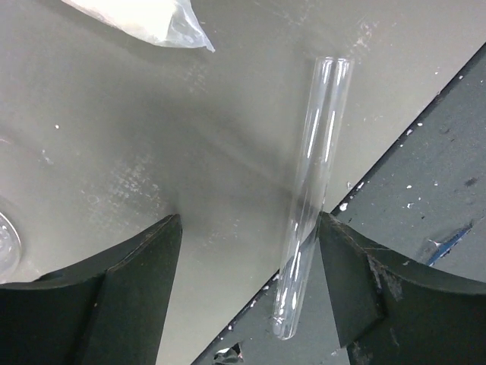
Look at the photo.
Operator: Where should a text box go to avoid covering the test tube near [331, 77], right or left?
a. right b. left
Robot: b. left
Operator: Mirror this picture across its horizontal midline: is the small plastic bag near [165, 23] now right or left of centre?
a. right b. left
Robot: b. left
